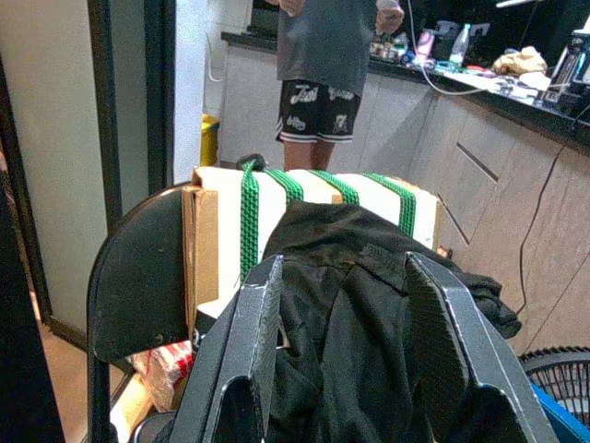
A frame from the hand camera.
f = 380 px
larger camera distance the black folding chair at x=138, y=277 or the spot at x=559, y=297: The spot at x=559, y=297
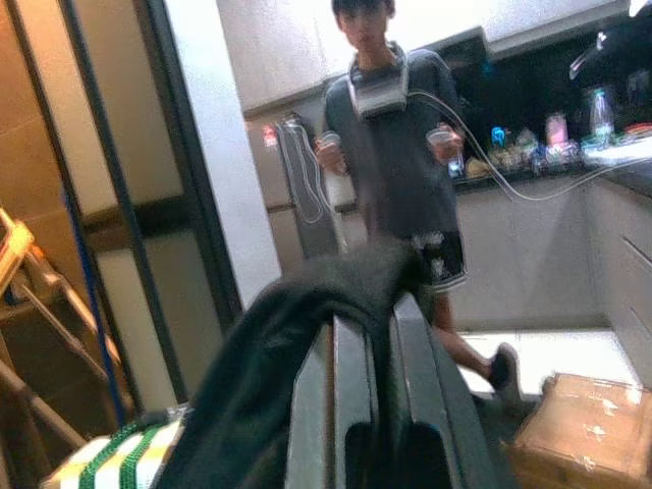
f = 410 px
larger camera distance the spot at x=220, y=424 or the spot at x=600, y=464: The spot at x=600, y=464
